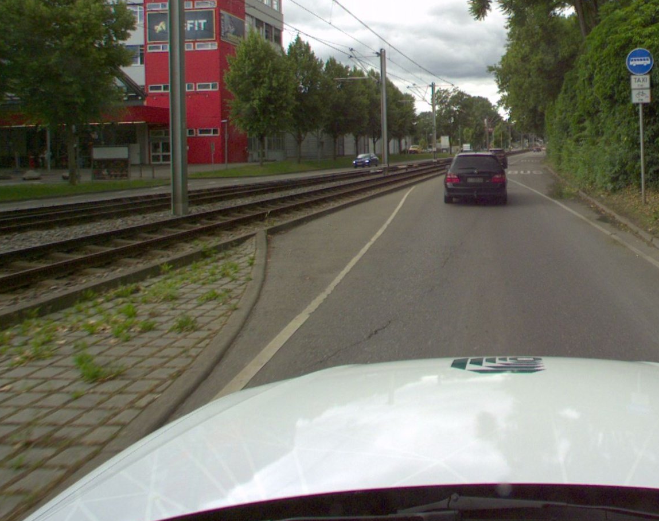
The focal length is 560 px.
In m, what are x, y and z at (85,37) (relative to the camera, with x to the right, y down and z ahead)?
(-11.99, -11.33, 31.16)

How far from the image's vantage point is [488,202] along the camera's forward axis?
1554 centimetres

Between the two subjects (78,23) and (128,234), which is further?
(78,23)

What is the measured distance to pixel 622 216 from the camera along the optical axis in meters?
10.3

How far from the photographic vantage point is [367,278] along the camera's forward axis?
6857mm

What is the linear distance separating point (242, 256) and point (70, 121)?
2844 cm

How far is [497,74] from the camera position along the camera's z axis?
3195 centimetres

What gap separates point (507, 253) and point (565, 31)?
27.9 metres

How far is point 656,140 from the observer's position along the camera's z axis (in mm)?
11896

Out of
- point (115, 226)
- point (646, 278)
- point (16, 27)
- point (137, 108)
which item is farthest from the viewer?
point (137, 108)

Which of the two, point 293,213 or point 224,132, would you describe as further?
point 224,132

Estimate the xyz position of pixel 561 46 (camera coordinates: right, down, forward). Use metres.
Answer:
(13.41, -12.22, 29.36)

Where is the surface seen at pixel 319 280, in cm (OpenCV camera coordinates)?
(-6, 22, 694)

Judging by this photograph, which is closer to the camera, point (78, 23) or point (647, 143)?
point (647, 143)

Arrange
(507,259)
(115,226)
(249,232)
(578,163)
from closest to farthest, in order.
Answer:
(507,259) → (249,232) → (115,226) → (578,163)

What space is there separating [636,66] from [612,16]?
7.31 feet

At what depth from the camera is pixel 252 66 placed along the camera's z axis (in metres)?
49.9

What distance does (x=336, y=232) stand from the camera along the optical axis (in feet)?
35.3

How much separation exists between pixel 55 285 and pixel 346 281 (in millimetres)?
3069

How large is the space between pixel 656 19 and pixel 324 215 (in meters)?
9.24

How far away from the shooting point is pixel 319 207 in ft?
47.4

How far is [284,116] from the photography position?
168 ft

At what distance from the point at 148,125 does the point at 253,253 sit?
5719 cm
